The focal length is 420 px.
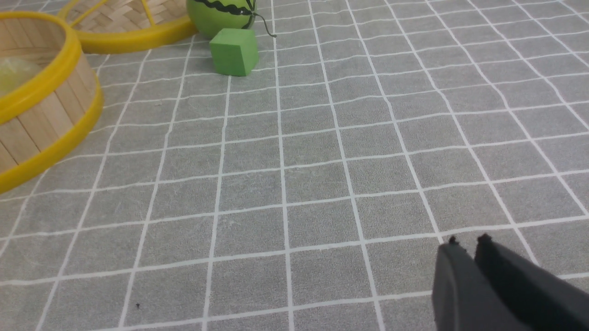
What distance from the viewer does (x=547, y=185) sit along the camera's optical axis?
0.285m

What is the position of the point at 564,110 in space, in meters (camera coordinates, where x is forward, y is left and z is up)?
(0.342, -0.213, 0.051)

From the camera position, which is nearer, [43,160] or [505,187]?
[505,187]

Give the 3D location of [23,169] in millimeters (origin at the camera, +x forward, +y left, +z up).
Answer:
(333, 222, 3)

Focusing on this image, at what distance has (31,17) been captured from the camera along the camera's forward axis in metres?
0.427

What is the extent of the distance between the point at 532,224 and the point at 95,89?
0.382m

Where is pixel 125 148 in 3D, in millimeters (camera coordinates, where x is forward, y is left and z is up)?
(356, 151, 22)

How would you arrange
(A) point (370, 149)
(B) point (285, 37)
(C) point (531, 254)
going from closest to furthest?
(C) point (531, 254), (A) point (370, 149), (B) point (285, 37)

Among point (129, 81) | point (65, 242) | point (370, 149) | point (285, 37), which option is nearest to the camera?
point (65, 242)

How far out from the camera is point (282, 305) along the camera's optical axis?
0.239 m

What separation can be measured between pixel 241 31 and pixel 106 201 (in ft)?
0.702

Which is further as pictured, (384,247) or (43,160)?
(43,160)

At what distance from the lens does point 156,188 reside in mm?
317

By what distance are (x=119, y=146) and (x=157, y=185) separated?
0.068 meters

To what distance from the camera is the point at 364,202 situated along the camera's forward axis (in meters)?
0.290

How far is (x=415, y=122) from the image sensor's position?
34.9cm

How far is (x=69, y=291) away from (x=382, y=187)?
21.4 centimetres

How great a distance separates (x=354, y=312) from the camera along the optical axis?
232 mm

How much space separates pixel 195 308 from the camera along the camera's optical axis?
242 mm

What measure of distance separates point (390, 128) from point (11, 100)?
28.9 centimetres

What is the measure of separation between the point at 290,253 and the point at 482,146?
0.560 ft

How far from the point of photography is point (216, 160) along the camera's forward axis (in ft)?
1.098
